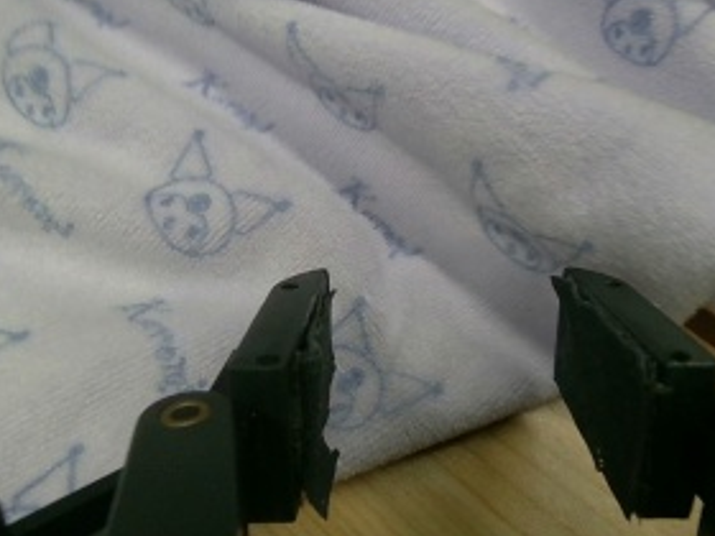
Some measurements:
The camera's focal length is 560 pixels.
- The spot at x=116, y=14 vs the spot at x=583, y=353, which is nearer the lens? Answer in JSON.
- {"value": "spot at x=583, y=353"}
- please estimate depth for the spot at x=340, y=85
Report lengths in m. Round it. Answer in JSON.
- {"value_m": 0.13}
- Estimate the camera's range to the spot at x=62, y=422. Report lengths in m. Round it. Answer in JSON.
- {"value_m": 0.10}
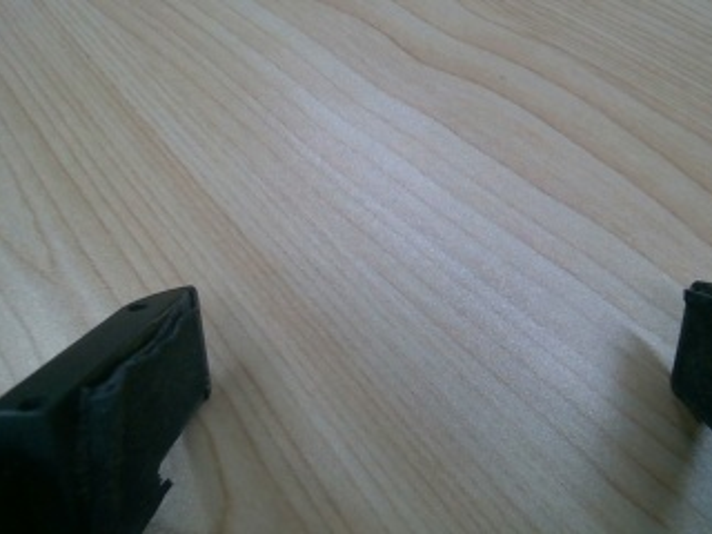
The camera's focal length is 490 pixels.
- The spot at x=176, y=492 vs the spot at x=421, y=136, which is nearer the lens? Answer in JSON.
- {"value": "spot at x=176, y=492"}
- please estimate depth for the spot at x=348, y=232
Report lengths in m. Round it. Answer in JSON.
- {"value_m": 0.12}
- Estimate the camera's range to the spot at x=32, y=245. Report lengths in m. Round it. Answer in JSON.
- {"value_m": 0.12}
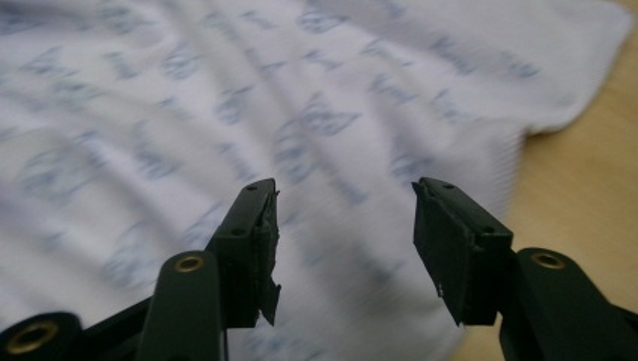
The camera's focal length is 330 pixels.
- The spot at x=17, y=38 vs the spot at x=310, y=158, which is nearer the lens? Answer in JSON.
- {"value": "spot at x=310, y=158"}
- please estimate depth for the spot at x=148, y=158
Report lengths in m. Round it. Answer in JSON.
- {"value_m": 0.18}
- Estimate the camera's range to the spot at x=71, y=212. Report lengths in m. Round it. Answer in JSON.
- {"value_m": 0.16}
